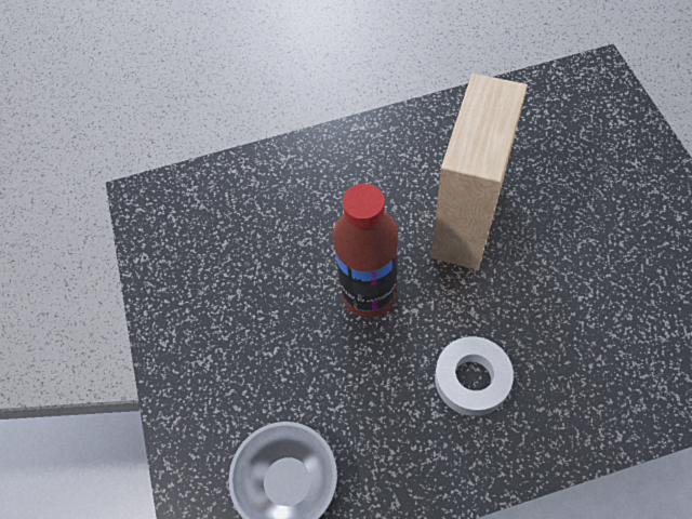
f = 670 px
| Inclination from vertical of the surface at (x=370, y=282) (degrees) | 0 |
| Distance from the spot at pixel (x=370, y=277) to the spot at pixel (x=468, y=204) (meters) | 0.097 |
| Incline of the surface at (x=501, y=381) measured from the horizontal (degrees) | 0 |
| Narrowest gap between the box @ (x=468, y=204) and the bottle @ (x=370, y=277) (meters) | 0.042 |
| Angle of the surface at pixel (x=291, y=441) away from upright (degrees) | 50 |
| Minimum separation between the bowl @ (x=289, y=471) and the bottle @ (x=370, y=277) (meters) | 0.114 |
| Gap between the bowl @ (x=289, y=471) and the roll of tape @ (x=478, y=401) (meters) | 0.103 |
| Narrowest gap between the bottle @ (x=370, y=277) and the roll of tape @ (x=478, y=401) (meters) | 0.064 |
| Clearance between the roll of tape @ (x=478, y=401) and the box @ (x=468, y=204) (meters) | 0.074 |
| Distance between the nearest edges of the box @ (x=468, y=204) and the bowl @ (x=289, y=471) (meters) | 0.197 |
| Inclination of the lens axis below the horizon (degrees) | 62 |
